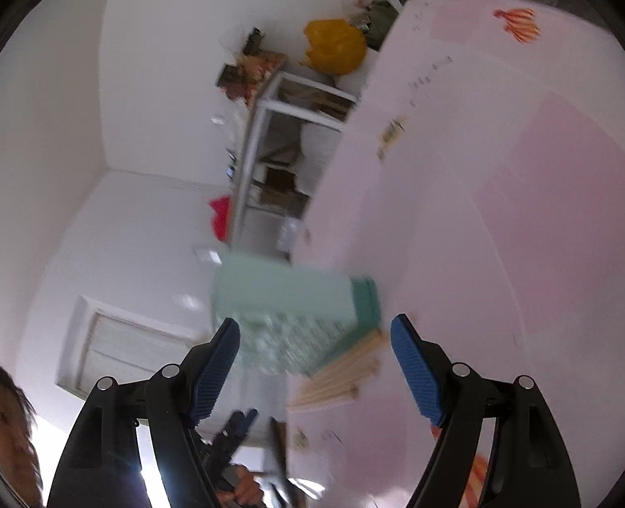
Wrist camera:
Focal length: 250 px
Where along the depth axis is the point at x=319, y=222, counting from the camera? Reply in plain English.

I'd estimate 483 mm.

Where along the depth axis is the point at x=255, y=282, counting from the camera? Reply in plain English.

I'd estimate 194 mm.

Where along the depth axis is the point at x=199, y=293, counting from the camera? Reply in plain English.

I'd estimate 1964 mm.

Where along the depth axis is the point at x=260, y=386, counting from the camera? Reply in plain English.

I'd estimate 1924 mm.

